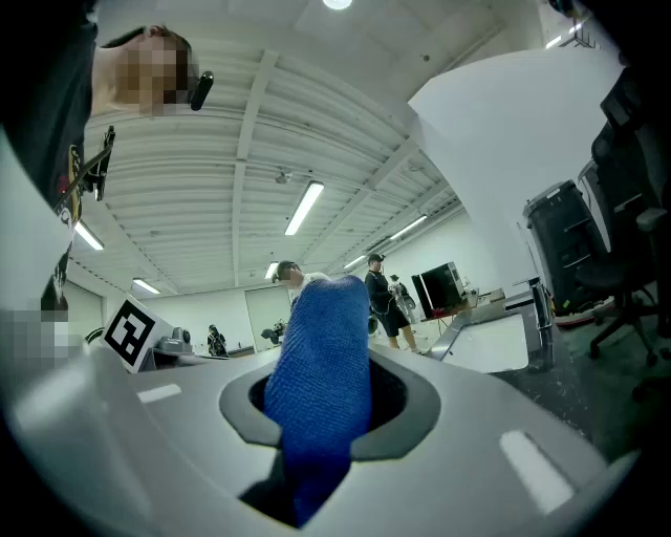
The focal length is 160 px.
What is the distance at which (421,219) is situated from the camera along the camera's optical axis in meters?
3.772

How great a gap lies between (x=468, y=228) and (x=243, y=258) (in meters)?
6.226

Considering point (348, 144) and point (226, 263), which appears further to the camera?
point (226, 263)

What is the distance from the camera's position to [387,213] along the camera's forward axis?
152.14 inches

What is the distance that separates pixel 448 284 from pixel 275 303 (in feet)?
17.855

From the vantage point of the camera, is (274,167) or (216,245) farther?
(216,245)

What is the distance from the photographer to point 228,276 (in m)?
4.265

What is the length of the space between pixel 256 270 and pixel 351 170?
12.488 ft

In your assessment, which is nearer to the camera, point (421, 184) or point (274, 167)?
point (274, 167)

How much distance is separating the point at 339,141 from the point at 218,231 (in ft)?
8.013

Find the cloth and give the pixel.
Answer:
[318, 382]

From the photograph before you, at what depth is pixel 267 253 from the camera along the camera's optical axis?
3.931 metres

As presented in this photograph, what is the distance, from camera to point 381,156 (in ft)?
6.728

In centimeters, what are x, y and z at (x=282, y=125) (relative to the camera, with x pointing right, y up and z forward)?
(-54.4, 145.9, 125.7)

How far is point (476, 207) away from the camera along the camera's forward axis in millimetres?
1026

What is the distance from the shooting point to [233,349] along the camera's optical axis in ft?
13.946

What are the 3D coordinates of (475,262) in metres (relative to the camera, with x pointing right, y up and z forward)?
(3.991, 0.134, 3.661)

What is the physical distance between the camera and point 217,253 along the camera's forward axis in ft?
9.899
